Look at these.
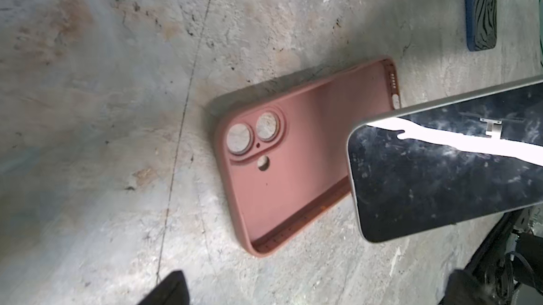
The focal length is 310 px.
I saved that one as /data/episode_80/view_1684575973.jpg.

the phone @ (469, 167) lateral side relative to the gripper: Right.
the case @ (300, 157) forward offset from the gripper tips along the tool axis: 9.3 centimetres.
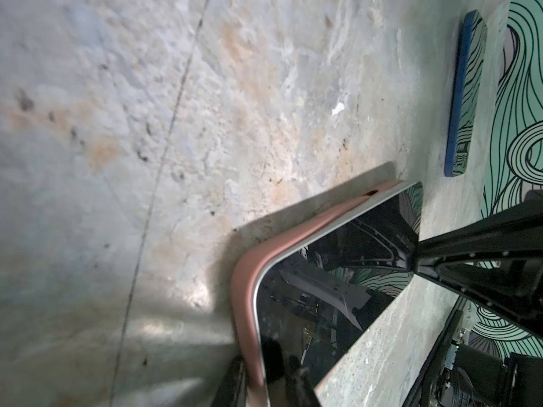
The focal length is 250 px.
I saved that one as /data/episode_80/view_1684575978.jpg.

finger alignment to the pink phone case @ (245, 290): 0.5 centimetres left, then 3.5 centimetres up.
